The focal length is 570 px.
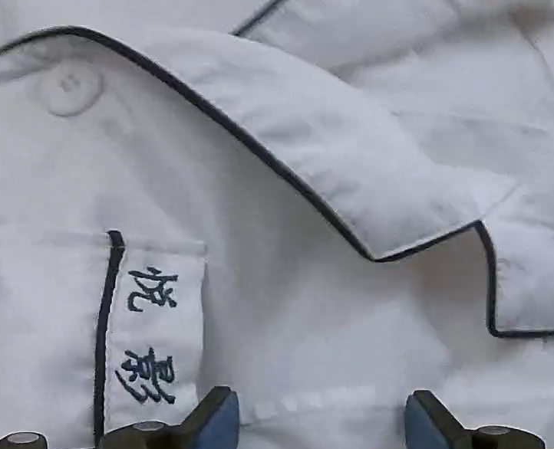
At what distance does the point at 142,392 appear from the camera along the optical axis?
14.4 centimetres

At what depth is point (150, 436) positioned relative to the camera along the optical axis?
99mm

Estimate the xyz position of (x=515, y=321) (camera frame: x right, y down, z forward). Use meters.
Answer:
(0.084, 0.034, 0.188)

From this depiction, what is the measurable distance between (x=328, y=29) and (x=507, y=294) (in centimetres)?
12.1

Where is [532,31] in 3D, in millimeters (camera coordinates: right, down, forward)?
(136, -107, 276)

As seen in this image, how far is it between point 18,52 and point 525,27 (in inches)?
9.63

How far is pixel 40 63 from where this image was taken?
0.185 meters

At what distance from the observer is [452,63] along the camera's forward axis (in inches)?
9.72

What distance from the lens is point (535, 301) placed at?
7.56 inches

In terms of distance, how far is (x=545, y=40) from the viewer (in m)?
0.276

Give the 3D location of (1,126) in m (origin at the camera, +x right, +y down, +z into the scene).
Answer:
(-0.093, -0.034, 0.176)

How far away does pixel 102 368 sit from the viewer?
0.470ft

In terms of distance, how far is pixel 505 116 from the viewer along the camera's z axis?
24.2 cm

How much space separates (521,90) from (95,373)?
22.4 centimetres

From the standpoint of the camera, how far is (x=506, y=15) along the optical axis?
263mm
